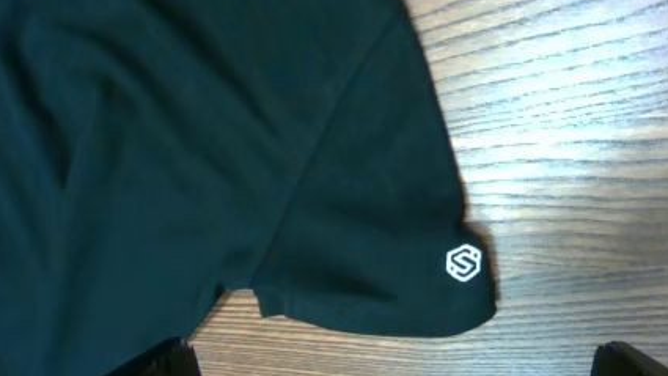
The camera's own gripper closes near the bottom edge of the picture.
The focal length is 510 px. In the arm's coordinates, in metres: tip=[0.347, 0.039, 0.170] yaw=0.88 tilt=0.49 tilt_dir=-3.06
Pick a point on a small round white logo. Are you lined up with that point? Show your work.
Small round white logo: pixel (462, 255)
Where the gripper would land: (517, 221)
Gap right in the picture ~ -0.028 m
Gap up in the picture ~ -0.021 m
Picture right, in the arm's axes = (cos(yaw), sin(yaw)) = (cos(0.88), sin(0.88)) = (0.637, 0.771)
Picture up, in the arm's axes = (-sin(yaw), cos(yaw)) = (-0.771, 0.637)
Move = gap right * picture right + gap up * picture up = -0.028 * (0.637, 0.771) + (-0.021) * (-0.771, 0.637) = (-0.002, -0.035) m
New position = tip + move = (0.347, 0.039) + (-0.002, -0.035) = (0.345, 0.004) m
Length of the move = sqrt((-0.002)**2 + (-0.035)**2) = 0.035 m
Lined up (within 0.02 m)? 0.035 >= 0.02, so no
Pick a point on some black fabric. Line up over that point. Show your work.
Black fabric: pixel (179, 132)
Where the gripper would land: (517, 221)
Gap right in the picture ~ -0.222 m
Gap up in the picture ~ 0.045 m
Picture right, in the arm's axes = (cos(yaw), sin(yaw)) = (cos(0.88), sin(0.88)) = (0.637, 0.771)
Picture up, in the arm's axes = (-sin(yaw), cos(yaw)) = (-0.771, 0.637)
Move = gap right * picture right + gap up * picture up = -0.222 * (0.637, 0.771) + 0.045 * (-0.771, 0.637) = (-0.176, -0.142) m
New position = tip + move = (0.347, 0.039) + (-0.176, -0.142) = (0.171, -0.103) m
Length of the move = sqrt((-0.176)**2 + (-0.142)**2) = 0.226 m
Lined up before moving (within 0.02 m)? 0.226 >= 0.02, so no
